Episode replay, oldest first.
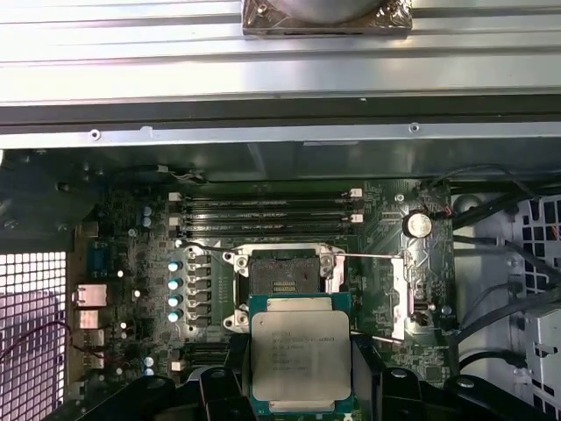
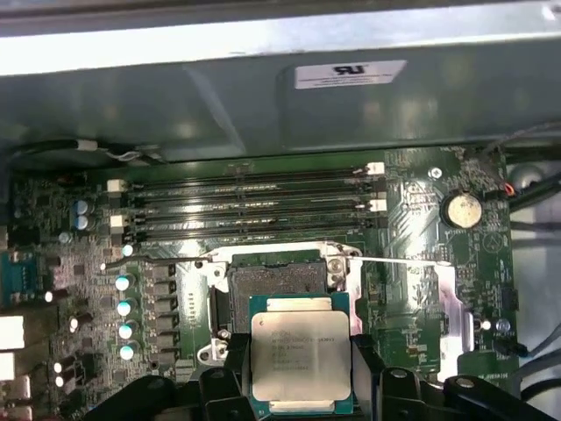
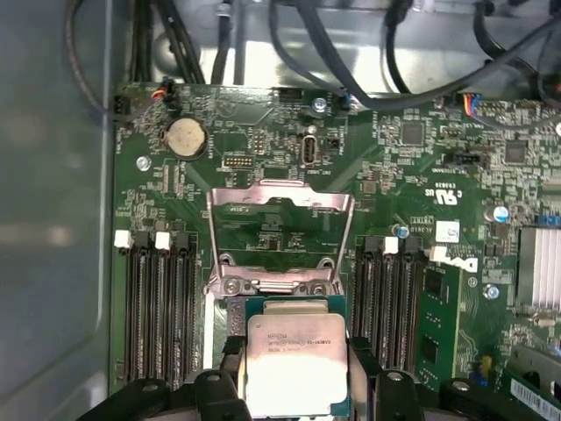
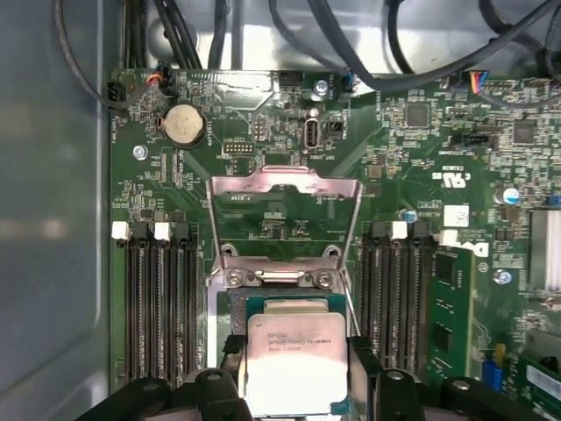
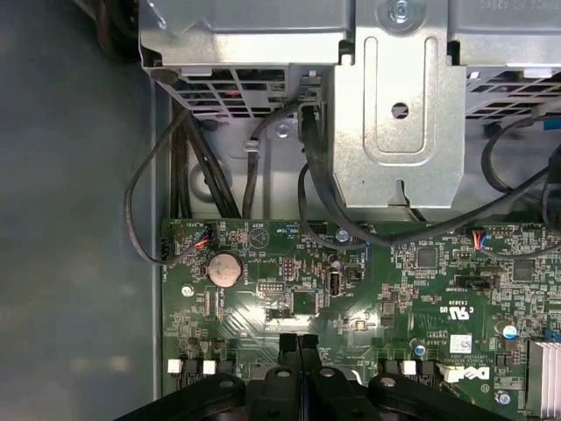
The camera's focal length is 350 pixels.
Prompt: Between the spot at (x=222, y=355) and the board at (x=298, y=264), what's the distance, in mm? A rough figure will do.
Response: around 73 mm

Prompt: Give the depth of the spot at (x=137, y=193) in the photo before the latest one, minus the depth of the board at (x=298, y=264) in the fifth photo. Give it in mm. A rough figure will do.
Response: -30 mm

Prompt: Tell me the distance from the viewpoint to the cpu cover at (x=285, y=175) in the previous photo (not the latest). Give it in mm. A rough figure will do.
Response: around 183 mm

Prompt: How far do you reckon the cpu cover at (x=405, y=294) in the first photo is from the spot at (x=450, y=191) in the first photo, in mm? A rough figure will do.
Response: around 110 mm

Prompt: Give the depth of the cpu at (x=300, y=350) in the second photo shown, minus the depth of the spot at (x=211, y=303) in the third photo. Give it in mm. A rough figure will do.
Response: -39 mm

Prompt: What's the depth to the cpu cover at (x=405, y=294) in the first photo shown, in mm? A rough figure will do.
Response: around 240 mm

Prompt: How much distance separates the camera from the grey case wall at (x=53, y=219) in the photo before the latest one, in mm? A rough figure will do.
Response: around 142 mm

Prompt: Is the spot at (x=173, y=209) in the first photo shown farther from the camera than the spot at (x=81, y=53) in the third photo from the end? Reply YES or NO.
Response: YES

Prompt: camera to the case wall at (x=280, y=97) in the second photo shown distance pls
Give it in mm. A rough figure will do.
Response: around 117 mm

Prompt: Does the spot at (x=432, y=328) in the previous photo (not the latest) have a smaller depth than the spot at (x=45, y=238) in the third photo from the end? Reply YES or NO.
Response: NO

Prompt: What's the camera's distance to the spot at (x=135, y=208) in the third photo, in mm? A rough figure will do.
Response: around 190 mm

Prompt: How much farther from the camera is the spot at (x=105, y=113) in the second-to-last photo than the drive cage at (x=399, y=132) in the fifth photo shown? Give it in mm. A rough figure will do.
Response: 52 mm

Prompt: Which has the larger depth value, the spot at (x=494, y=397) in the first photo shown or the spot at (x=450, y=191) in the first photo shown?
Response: the spot at (x=450, y=191) in the first photo shown

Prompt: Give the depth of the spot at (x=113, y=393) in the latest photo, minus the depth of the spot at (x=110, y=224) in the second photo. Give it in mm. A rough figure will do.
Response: -33 mm

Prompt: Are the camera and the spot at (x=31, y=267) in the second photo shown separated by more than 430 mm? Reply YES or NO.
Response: NO

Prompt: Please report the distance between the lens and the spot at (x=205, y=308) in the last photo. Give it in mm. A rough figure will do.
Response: around 216 mm

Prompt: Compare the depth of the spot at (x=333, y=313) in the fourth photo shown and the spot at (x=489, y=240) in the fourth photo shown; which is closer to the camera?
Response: the spot at (x=333, y=313) in the fourth photo shown

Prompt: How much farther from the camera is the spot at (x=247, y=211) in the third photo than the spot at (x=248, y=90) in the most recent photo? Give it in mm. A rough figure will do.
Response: 28 mm

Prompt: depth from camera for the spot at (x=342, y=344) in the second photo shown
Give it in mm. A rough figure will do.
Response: around 150 mm

